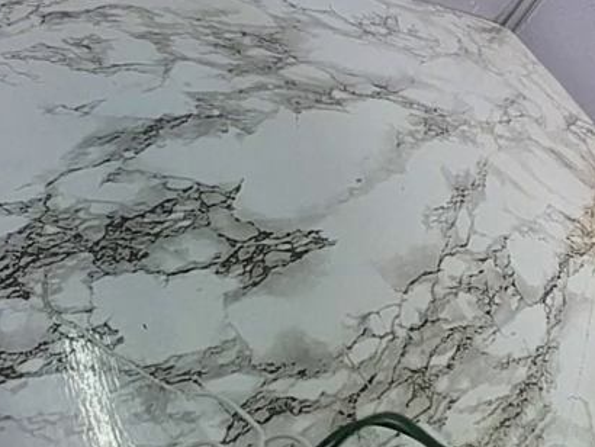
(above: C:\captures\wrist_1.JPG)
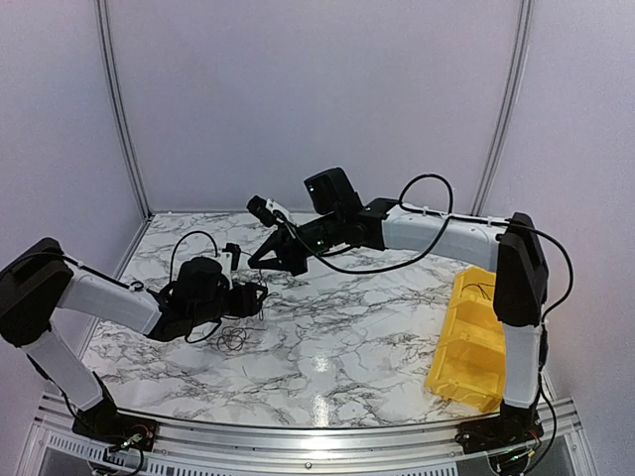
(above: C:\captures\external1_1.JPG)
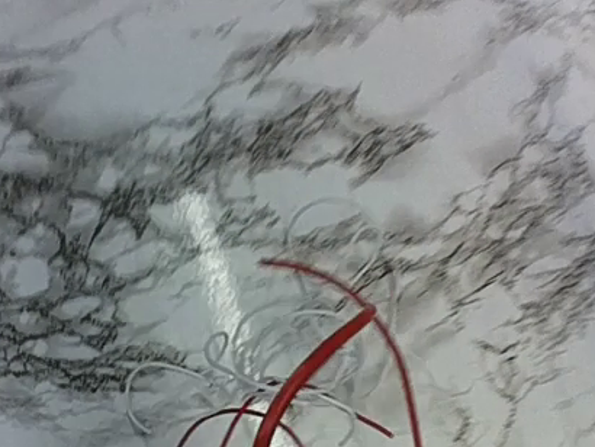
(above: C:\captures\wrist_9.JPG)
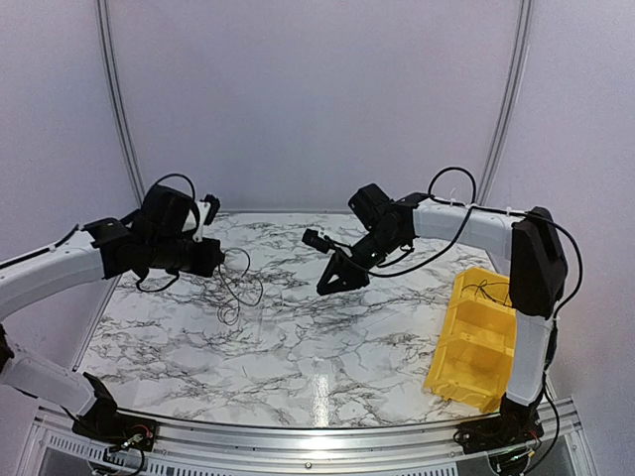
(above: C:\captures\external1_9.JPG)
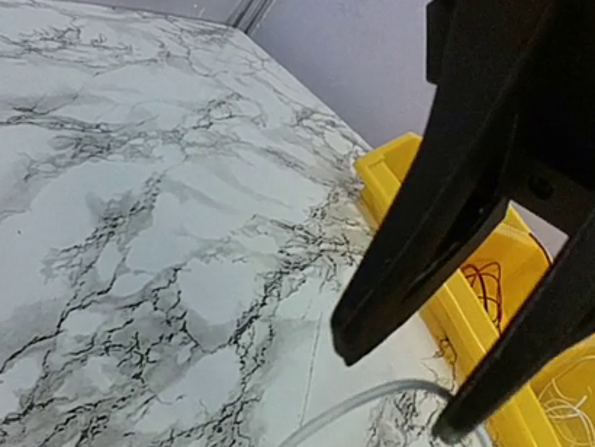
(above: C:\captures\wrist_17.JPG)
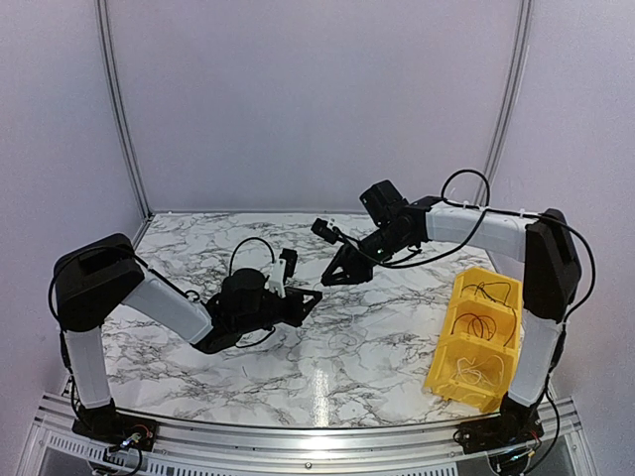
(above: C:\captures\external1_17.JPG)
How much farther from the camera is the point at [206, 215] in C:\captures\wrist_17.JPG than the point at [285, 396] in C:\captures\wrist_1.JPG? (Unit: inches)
4.9 inches

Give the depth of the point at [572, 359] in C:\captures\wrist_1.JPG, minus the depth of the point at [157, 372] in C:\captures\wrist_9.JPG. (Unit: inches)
2.3 inches

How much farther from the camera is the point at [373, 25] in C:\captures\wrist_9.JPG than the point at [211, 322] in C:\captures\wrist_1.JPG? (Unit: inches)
5.0 inches

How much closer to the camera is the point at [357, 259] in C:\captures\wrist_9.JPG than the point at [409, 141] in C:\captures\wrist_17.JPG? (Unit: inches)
7.8 inches

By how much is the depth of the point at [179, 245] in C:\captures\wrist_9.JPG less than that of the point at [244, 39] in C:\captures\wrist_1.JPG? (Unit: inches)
3.7 inches

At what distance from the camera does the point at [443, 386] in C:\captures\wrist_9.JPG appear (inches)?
10.1 inches

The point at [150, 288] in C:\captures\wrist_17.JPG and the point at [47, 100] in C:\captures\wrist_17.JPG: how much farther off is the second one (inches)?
2.3 inches

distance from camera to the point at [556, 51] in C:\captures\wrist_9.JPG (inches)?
14.6 inches

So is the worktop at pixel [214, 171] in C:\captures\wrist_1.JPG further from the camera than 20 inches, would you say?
no

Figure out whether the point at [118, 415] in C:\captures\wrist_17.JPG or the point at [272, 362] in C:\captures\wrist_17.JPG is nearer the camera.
the point at [118, 415] in C:\captures\wrist_17.JPG

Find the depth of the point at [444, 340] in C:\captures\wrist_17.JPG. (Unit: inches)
15.1 inches

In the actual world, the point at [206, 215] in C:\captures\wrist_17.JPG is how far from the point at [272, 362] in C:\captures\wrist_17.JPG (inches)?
4.4 inches

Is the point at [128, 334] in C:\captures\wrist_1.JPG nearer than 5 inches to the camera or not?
no

